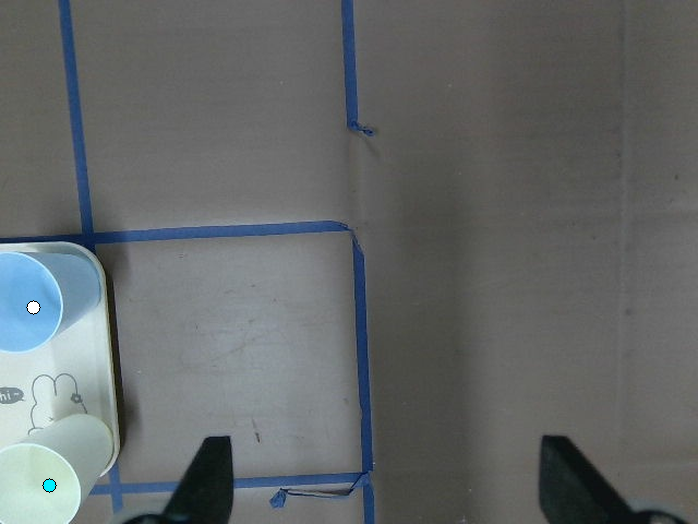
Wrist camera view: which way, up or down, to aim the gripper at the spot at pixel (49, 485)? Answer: down
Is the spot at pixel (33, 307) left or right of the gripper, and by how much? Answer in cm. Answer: left 29.3
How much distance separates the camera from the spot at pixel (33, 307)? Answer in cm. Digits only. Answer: 44.3
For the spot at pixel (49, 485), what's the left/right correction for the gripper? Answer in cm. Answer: left 27.9
